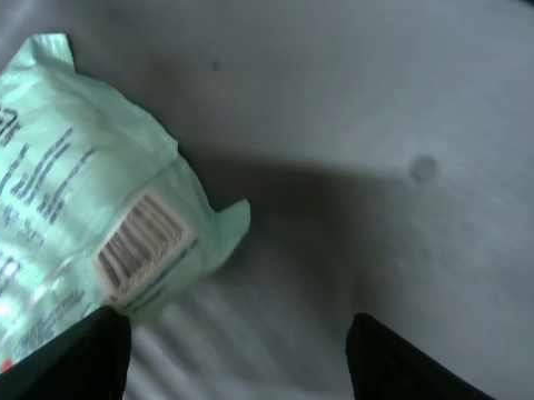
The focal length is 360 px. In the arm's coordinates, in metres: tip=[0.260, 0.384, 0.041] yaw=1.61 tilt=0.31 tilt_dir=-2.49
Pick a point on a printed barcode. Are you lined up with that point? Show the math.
Printed barcode: at (139, 240)
Spot straight below the gripper: (242, 299)
Gap right in the picture: about -0.023 m
Gap up in the picture: about 0.024 m
Picture right, in the arm's axes = (cos(yaw), sin(yaw)) = (cos(1.61), sin(1.61)) = (-0.039, 0.999)
Picture up, in the arm's axes = (-sin(yaw), cos(yaw)) = (-0.999, -0.039)
Move = gap right * picture right + gap up * picture up = -0.023 * (-0.039, 0.999) + 0.024 * (-0.999, -0.039) = (-0.023, -0.024) m
Target = tip + move = (0.260, 0.384) + (-0.023, -0.024) = (0.237, 0.360) m
Distance to move = sqrt((-0.023)^2 + (-0.024)^2) = 0.033 m
Lined up (within 0.02 m)? 0.033 >= 0.02, so no
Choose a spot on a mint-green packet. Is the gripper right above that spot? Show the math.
Mint-green packet: at (23, 222)
Spot straight below the gripper: (242, 299)
Gap right in the picture: about -0.055 m
Gap up in the picture: about 0.026 m
Picture right, in the arm's axes = (cos(yaw), sin(yaw)) = (cos(1.61), sin(1.61)) = (-0.039, 0.999)
Picture up, in the arm's axes = (-sin(yaw), cos(yaw)) = (-0.999, -0.039)
Move = gap right * picture right + gap up * picture up = -0.055 * (-0.039, 0.999) + 0.026 * (-0.999, -0.039) = (-0.024, -0.056) m
Target = tip + move = (0.260, 0.384) + (-0.024, -0.056) = (0.236, 0.328) m
Distance to move = sqrt((-0.024)^2 + (-0.056)^2) = 0.061 m
Lined up (within 0.02 m)? 0.061 >= 0.02, so no
